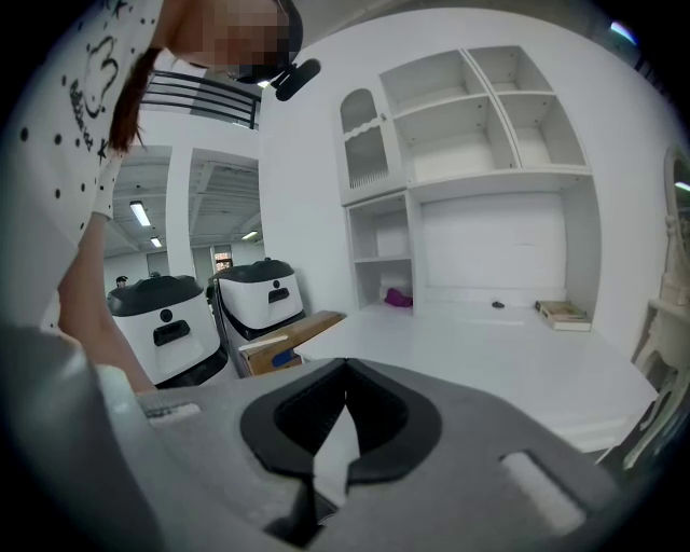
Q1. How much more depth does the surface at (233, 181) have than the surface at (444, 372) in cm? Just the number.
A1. 177.6

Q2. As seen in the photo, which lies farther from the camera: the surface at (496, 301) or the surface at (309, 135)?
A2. surface at (309, 135)

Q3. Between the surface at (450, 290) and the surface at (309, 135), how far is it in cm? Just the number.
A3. 143.8

